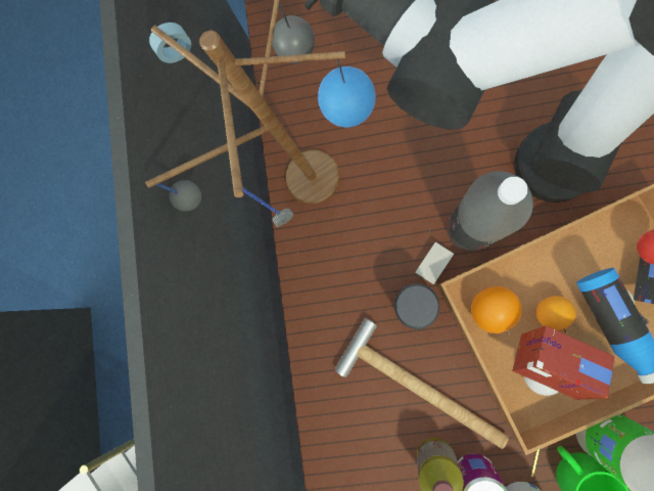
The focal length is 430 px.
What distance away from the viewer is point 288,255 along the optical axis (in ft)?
2.806

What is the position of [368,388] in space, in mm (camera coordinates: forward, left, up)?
(802, -77, -265)

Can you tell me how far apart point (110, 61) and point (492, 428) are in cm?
80.3

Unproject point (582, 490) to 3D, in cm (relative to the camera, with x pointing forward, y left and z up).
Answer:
(72.0, -43.7, -41.8)

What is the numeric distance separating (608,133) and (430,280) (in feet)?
1.193

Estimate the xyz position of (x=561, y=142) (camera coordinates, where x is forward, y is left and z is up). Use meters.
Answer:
(0.635, -0.352, 0.154)

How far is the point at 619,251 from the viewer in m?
0.752

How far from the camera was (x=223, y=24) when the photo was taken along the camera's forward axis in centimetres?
100.8

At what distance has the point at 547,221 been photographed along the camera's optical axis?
0.781 m

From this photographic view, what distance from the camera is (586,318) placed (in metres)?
0.749

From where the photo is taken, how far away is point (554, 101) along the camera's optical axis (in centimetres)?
80.2

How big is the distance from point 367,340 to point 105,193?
1.592m

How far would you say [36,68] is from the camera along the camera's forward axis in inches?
81.34

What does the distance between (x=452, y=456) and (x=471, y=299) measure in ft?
0.879

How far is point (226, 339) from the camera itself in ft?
2.446

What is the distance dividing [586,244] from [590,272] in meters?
0.050

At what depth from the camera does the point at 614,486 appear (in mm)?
684

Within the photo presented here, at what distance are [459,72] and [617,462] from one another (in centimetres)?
57.4
